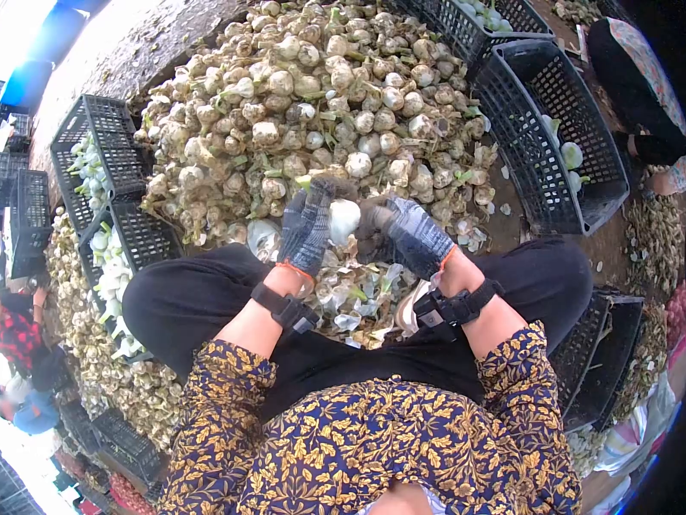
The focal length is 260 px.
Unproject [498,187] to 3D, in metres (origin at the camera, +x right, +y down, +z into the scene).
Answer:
(0.438, -0.187, 0.620)

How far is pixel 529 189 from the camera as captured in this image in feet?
1.845

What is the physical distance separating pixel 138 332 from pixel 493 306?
43.6 centimetres

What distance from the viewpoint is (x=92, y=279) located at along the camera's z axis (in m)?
0.578

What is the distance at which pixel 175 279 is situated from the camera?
0.929 feet

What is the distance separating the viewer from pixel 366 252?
32.6 cm

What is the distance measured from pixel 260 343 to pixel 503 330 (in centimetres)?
28.7

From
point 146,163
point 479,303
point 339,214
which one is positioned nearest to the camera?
point 479,303

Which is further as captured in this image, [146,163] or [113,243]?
[146,163]

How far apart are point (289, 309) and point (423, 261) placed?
16.6cm

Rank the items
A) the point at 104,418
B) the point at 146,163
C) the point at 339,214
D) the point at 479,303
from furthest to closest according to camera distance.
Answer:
the point at 104,418 → the point at 146,163 → the point at 339,214 → the point at 479,303

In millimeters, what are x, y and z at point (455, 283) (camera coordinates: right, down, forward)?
(129, 29, 280)

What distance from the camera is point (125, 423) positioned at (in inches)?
34.21

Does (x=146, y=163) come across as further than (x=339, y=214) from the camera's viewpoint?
Yes

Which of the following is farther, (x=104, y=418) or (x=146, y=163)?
(x=104, y=418)

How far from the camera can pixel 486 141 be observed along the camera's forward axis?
1.983 feet

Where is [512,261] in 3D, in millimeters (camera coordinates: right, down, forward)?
(245, 6, 321)

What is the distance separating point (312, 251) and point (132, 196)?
67.0 cm

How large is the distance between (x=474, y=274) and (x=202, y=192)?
2.115 ft

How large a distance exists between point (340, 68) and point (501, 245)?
59.4 centimetres

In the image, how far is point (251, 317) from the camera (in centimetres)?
28.6

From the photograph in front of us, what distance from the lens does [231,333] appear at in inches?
10.91

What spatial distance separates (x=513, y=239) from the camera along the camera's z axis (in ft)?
2.111
